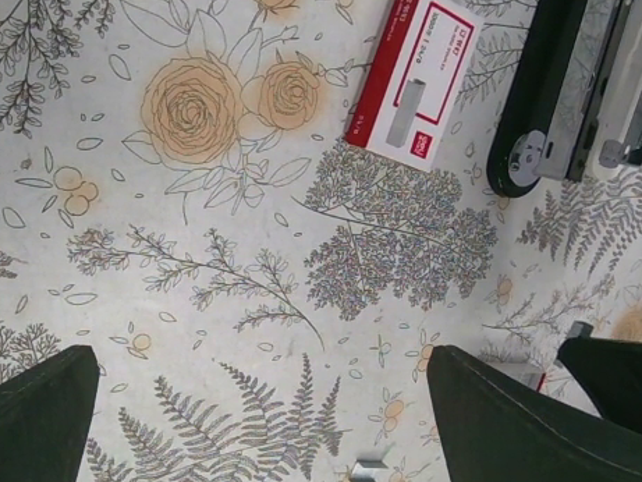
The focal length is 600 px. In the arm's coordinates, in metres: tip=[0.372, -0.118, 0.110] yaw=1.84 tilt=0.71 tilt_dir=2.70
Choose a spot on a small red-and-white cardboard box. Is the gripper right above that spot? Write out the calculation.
Small red-and-white cardboard box: at (429, 38)
Spot straight below the gripper: (142, 246)
Gap right in the picture ≈ 0.118 m
Gap up in the picture ≈ 0.076 m
Picture right, in the arm's axes = (cos(yaw), sin(yaw)) = (cos(1.84), sin(1.84)) = (-0.266, 0.964)
Picture up, in the arm's axes = (-sin(yaw), cos(yaw)) = (-0.964, -0.266)
Move = gap right × picture right + gap up × picture up = 0.118 × (-0.266, 0.964) + 0.076 × (-0.964, -0.266) = (-0.105, 0.094) m
New position = tip + move = (0.372, -0.118) + (-0.105, 0.094) = (0.267, -0.024) m
Length of the move = √((-0.105)² + 0.094²) = 0.141 m
Lined up (within 0.02 m)? 0.141 ≥ 0.02, so no
